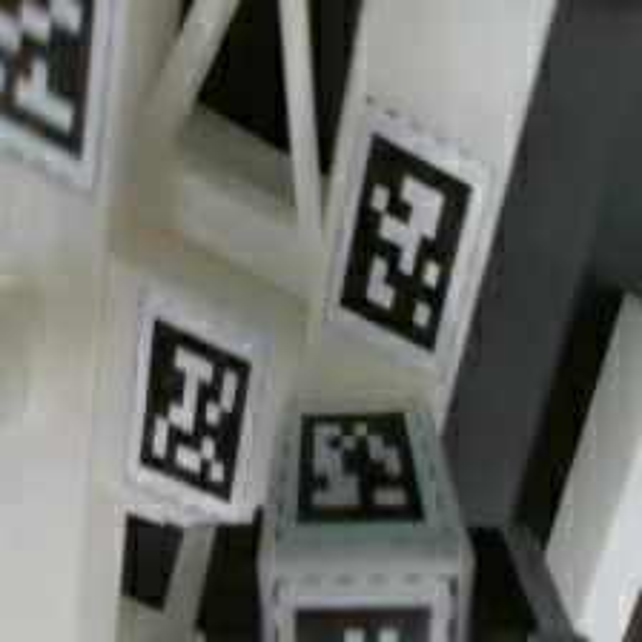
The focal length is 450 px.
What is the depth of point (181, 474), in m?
0.11
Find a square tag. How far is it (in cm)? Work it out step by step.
Location: (414, 207)
Opposite edges: (345, 226), (471, 255)
Apparent span = √((471 − 345)² + (255 − 226)²) = 129 px
Real span ≈ 2.5 cm
Distance from the camera = focal length × real span / apparent span = 450 × 2.5 / 129 = 8.7 cm
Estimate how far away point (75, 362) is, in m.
0.10
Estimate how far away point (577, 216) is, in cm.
18.3
